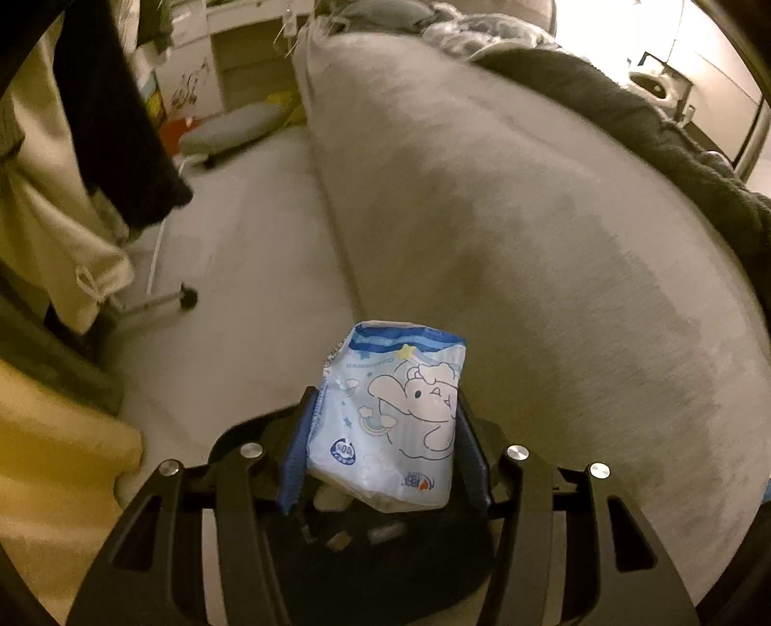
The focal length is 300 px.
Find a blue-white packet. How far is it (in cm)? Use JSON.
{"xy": [381, 440], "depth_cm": 9.6}
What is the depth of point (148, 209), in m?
0.314
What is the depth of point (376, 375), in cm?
11.4
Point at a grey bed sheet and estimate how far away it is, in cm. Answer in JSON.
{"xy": [488, 216], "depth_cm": 17.8}
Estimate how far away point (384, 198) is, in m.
0.307
